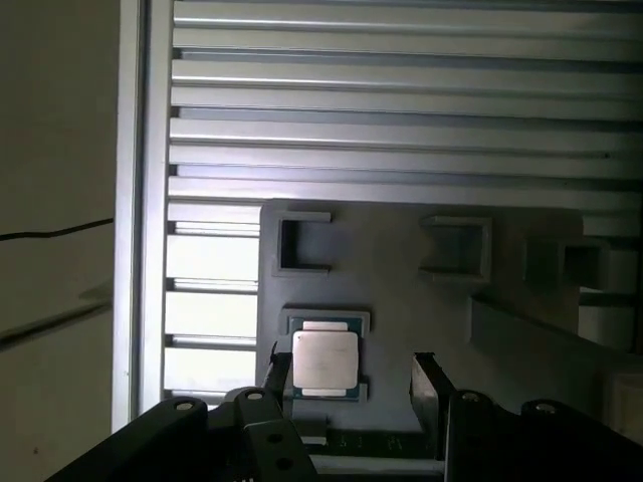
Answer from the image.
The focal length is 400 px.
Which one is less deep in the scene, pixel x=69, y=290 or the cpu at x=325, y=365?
cpu at x=325, y=365
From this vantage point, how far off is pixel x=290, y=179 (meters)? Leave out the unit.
0.273
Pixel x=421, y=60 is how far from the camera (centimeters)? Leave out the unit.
26.9
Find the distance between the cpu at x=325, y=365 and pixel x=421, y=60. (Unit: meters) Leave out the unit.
0.213
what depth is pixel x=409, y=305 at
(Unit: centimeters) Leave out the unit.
26.7
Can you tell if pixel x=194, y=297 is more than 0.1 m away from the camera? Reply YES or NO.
YES
